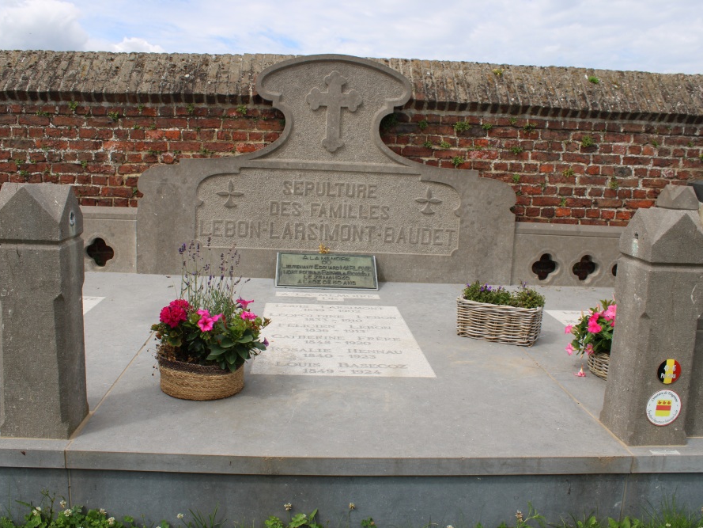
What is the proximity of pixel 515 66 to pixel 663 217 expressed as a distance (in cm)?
491

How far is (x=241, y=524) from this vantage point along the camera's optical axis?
11.1 feet

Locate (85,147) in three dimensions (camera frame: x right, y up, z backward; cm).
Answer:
(-293, 128, -733)

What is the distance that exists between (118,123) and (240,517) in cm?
520

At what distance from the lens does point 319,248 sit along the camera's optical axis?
7.37 metres

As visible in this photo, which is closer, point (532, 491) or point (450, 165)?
point (532, 491)

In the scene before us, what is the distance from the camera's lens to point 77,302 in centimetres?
348

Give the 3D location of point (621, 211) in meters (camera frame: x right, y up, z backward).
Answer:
(3.16, 0.61, -7.82)

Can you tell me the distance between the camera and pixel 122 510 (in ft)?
11.1

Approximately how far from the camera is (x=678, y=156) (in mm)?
7741

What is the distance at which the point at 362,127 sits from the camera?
726 centimetres

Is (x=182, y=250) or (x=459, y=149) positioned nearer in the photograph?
(x=182, y=250)

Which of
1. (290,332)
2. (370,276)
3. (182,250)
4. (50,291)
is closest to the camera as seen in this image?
(50,291)

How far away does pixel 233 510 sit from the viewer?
11.1ft

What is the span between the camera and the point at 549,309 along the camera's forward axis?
6.61 m

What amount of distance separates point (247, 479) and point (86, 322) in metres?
2.78

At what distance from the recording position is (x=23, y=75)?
716 centimetres

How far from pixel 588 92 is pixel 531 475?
17.6 feet

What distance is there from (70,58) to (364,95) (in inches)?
130

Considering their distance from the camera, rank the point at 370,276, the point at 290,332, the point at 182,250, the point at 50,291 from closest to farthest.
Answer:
the point at 50,291
the point at 182,250
the point at 290,332
the point at 370,276

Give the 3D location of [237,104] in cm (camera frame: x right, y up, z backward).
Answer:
(-125, 174, -728)

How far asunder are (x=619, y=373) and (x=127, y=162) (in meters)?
5.71

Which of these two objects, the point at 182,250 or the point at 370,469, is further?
the point at 182,250
